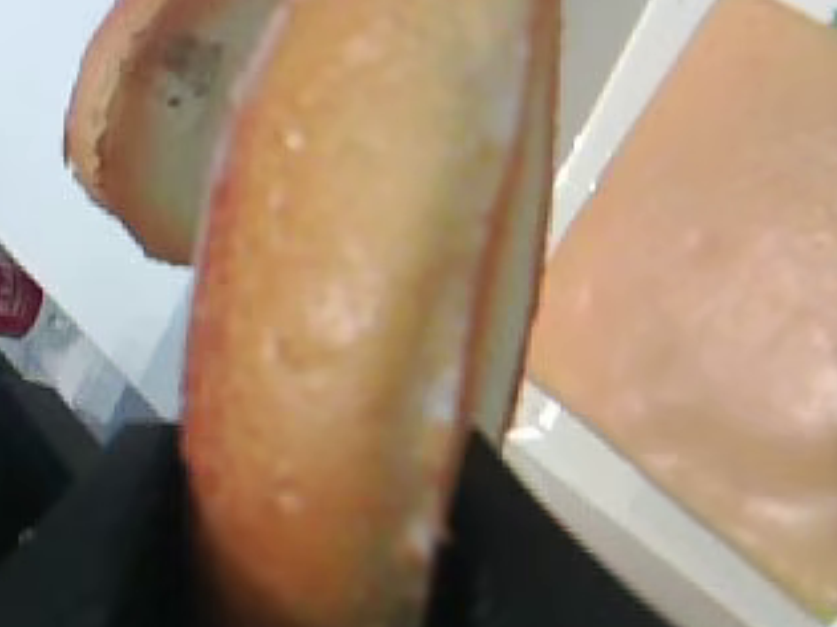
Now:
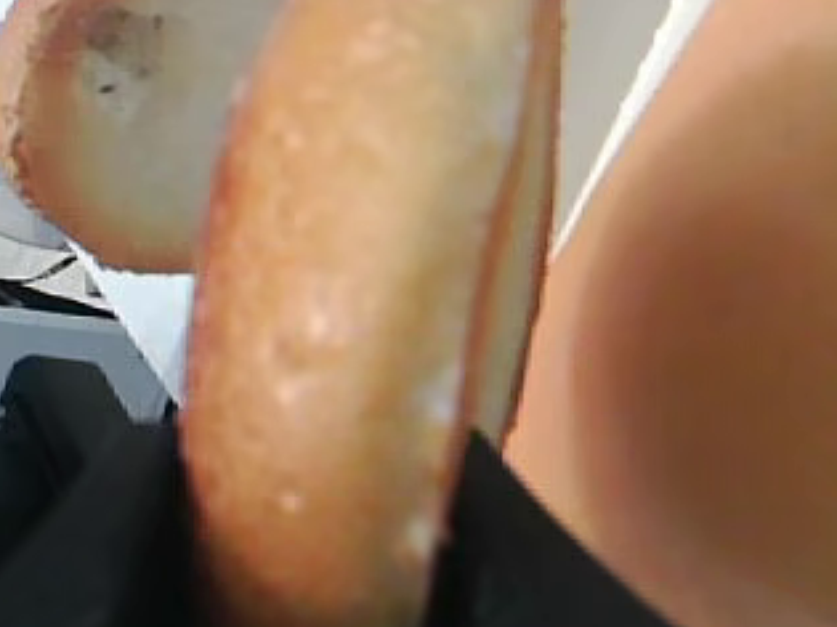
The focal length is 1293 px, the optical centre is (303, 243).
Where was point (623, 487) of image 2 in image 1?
[637, 372]
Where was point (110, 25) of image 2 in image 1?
[182, 48]
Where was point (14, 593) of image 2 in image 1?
on the gripper
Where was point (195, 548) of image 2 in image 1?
on the gripper
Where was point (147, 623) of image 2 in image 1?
on the gripper
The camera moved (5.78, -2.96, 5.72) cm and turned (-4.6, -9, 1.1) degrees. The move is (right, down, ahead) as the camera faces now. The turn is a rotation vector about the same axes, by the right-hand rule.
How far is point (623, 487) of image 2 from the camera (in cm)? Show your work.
In image 1: (637, 372)
Lens distortion: small
Without the rotation = (637, 372) rotated by (4.6, 9, -1.1) degrees = (864, 263)
Disparity in x = 864 - 623 = 241 px
Pixels from centre = 864 - 303 = 561 px
Depth = (focal length * move right - pixels from centre * move ahead) / disparity = (1293 * 5.78 - 561 * 5.72) / 241 = (7473.54 - 3208.92) / 241 = 4264.62 / 241 = 17.7 cm
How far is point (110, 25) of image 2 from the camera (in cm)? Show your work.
In image 1: (182, 48)
Lens distortion: small
Without the rotation = (182, 48) rotated by (4.6, 9, -1.1) degrees = (381, -59)
Disparity in x = 381 - 110 = 271 px
Pixels from centre = 381 - 303 = 78 px
Depth = (focal length * move right - pixels from centre * move ahead) / disparity = (1293 * 5.78 - 78 * 5.72) / 271 = (7473.54 - 446.16) / 271 = 7027.38 / 271 = 25.9 cm
